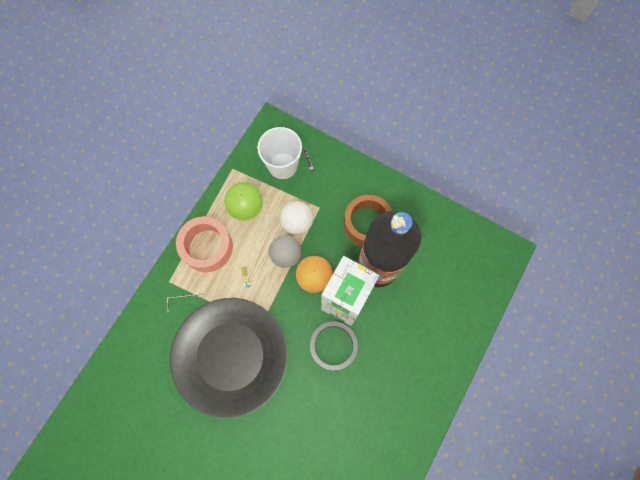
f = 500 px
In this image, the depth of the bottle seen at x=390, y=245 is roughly 78 centimetres.
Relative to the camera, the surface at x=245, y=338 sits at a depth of 100 centimetres.
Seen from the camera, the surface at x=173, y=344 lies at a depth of 98 centimetres.
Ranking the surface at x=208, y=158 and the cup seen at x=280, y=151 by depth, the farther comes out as the surface at x=208, y=158.
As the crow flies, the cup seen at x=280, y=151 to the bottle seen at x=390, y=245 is 43 centimetres.
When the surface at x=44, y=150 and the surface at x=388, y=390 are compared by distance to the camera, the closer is the surface at x=388, y=390.
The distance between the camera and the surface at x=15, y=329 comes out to 161 centimetres.
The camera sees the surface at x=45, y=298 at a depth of 163 centimetres.
